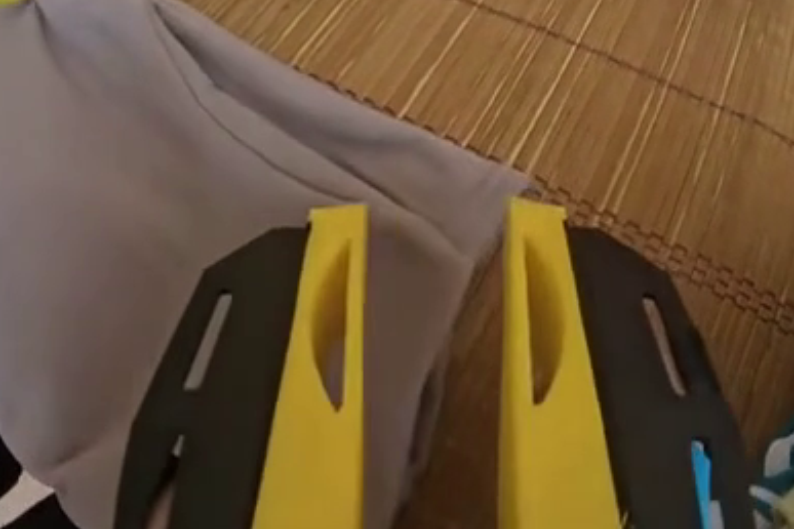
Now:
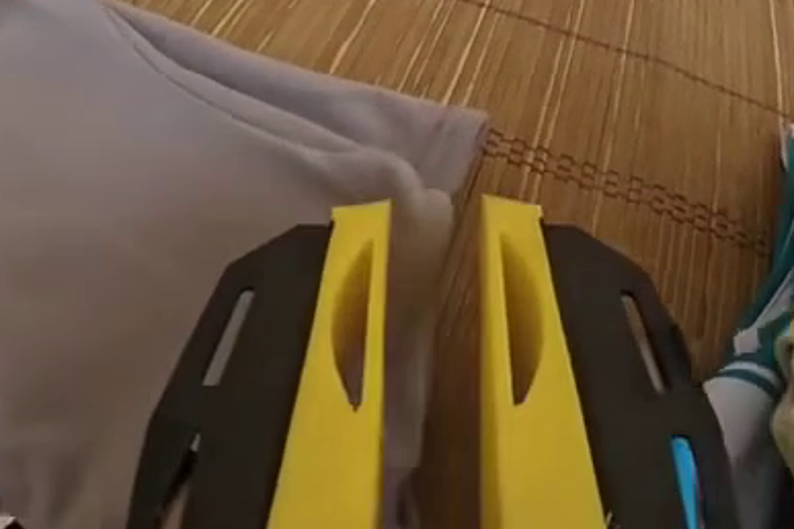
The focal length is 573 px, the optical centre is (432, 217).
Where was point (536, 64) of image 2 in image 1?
[620, 115]
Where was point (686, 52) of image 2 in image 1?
[787, 111]
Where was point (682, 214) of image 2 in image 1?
[746, 300]
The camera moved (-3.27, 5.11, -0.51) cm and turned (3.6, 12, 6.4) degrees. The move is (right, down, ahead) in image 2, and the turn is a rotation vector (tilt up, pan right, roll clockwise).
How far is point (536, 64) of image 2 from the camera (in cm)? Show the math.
Same point in image 1: (620, 115)
Lens distortion: small
Without the rotation = (620, 115) rotated by (-3.6, -12, -6.4) degrees = (483, 143)
Parallax in y = 143 - 64 = 79 px
Pixels from centre = 143 - 217 = -74 px
Depth = (focal length · move down - pixels from centre · move ahead) / parallax = (573 · 5.11 - (-74) · (-0.51)) / 79 = (2928.03 - 37.74) / 79 = 2890.29 / 79 = 36.6 cm
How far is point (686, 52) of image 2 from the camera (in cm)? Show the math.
Same point in image 1: (787, 111)
Lens distortion: too large to triangulate
Estimated depth ≈ 38.4 cm
